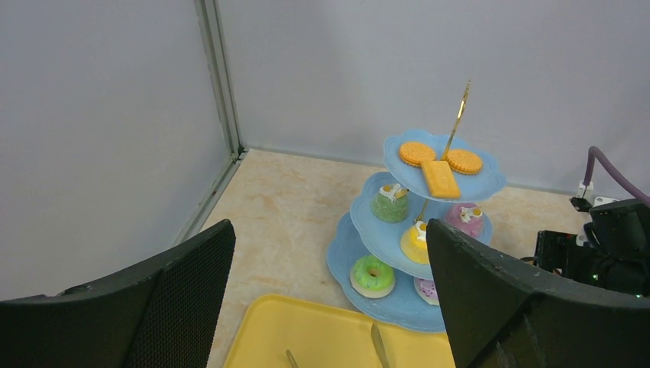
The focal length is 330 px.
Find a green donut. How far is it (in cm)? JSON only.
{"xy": [373, 272], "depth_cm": 50.9}
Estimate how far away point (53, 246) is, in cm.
38.3
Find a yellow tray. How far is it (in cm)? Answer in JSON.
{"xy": [321, 331], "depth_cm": 46.6}
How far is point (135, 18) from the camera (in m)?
0.458
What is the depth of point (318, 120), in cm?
73.5
